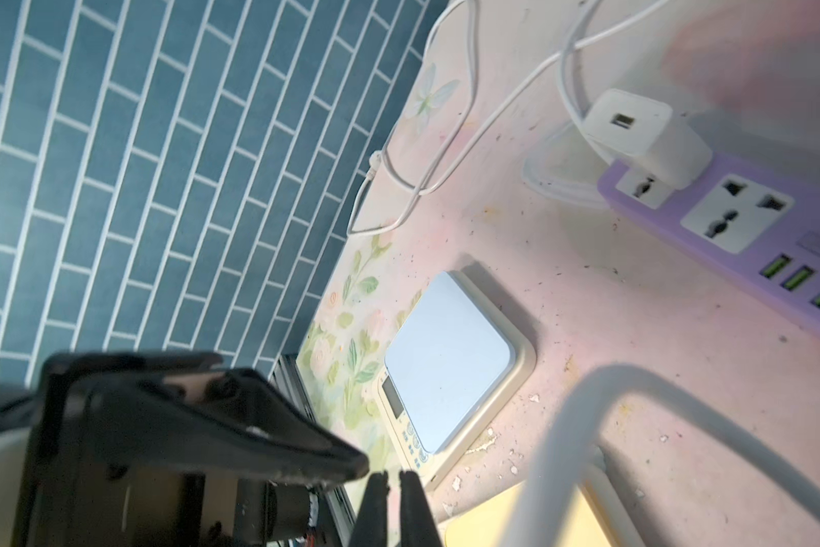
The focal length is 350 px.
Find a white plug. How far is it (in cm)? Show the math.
Location: (632, 123)
Opposite edges: (596, 101), (704, 169)
Apparent size = √((704 - 596)² + (169 - 101)²) = 128 px
Physical size ≈ 7.2 cm
Distance = focal length × physical size / apparent size = 350 × 7.2 / 128 = 19.7 cm
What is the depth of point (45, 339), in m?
0.53
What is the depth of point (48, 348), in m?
0.53
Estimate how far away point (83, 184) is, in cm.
47.8
